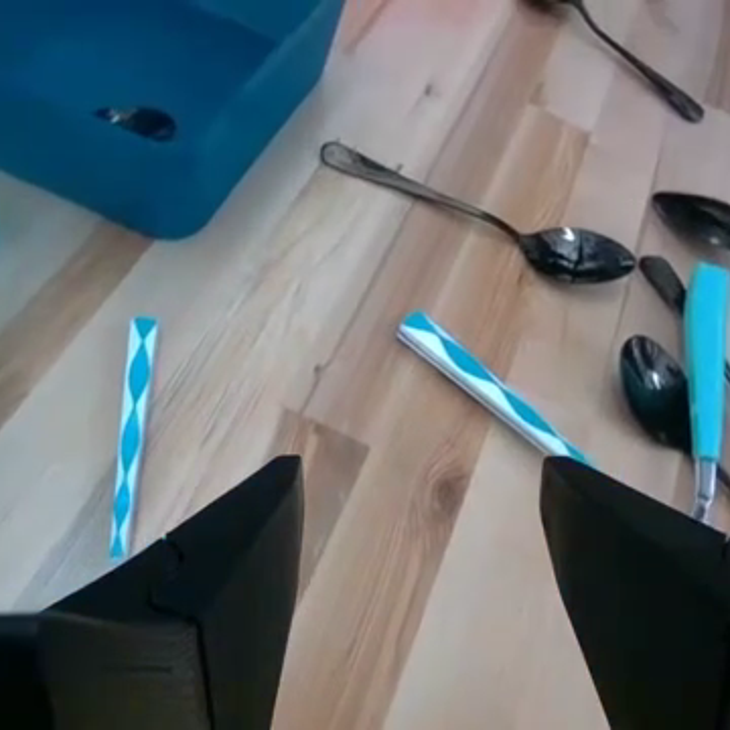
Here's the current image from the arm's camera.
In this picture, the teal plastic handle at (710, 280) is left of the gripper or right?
Right.
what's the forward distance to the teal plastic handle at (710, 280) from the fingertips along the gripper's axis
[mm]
229 millimetres.
